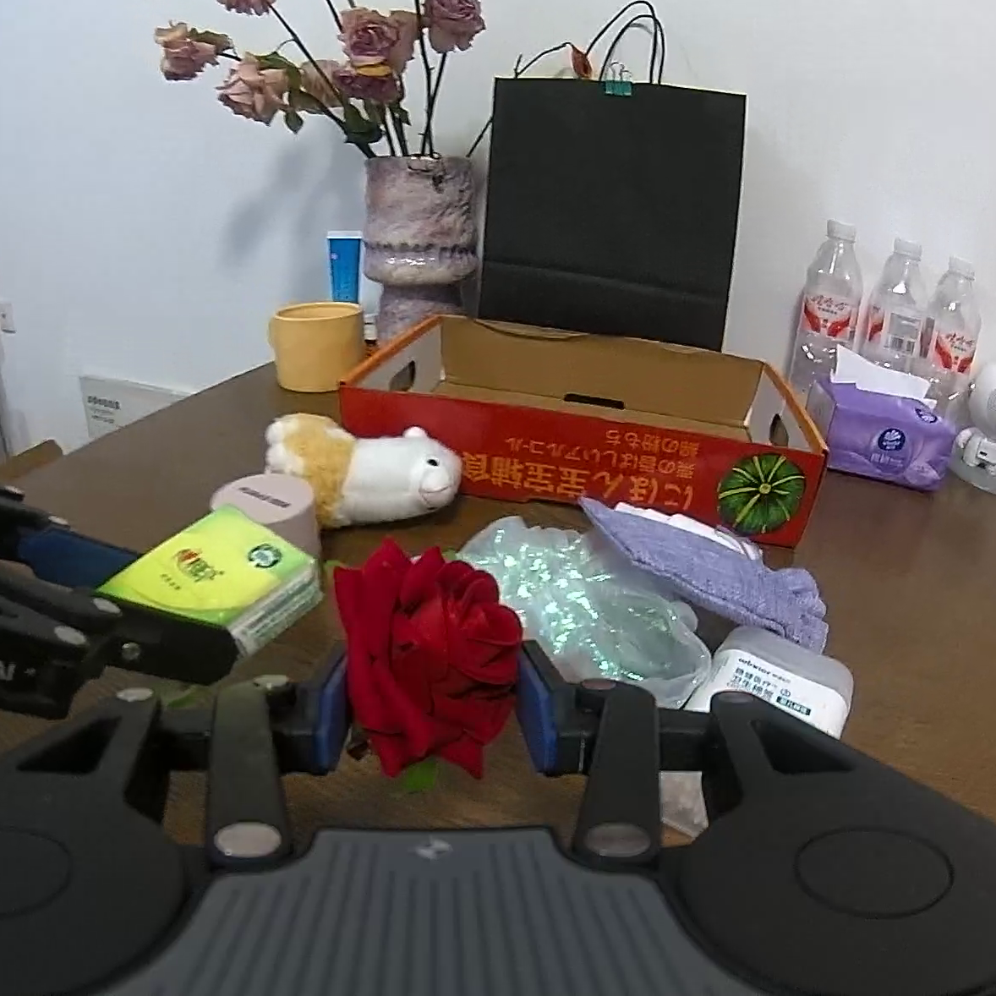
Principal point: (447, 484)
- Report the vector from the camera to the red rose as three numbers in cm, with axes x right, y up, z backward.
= [-0.1, -2.7, -12.6]
